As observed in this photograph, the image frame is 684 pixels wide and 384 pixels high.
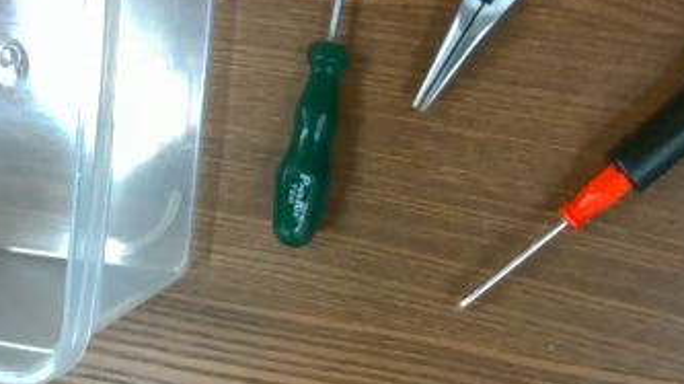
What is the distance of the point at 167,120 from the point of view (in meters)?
0.245

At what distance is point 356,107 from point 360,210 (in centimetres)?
3.8

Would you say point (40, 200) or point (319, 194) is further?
point (40, 200)

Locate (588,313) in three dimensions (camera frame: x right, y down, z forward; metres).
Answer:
(0.089, 0.044, 0.239)

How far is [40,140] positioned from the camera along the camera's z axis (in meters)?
0.274

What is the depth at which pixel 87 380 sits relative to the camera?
0.277 m

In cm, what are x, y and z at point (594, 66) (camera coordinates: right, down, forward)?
(8.7, -4.3, 23.4)

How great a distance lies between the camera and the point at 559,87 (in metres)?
0.236

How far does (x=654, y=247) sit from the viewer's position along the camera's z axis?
0.233 meters

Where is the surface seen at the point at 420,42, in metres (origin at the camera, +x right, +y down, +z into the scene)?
(0.028, -0.053, 0.244)

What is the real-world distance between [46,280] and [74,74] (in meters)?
0.082

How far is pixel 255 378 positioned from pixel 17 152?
0.445 ft

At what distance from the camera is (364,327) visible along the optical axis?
0.254 metres

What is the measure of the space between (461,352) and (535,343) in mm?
27

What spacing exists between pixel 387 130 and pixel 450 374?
0.095 m

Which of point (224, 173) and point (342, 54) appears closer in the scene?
point (342, 54)

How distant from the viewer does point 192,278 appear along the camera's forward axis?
0.872 ft

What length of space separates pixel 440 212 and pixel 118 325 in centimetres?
14.0

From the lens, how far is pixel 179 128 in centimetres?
25.3

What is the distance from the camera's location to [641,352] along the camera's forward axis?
23.6cm
